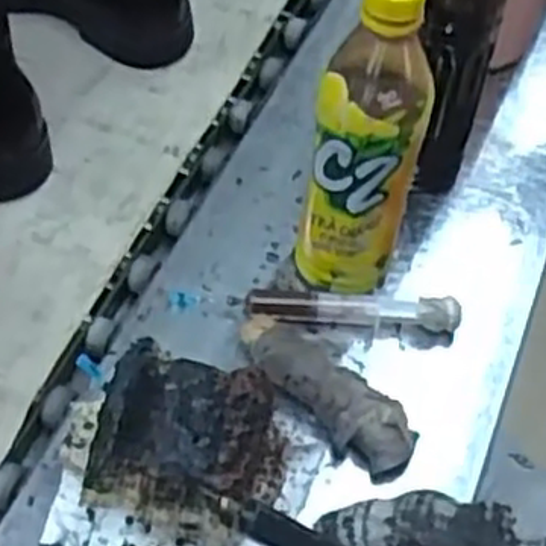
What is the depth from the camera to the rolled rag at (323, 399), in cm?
56.7
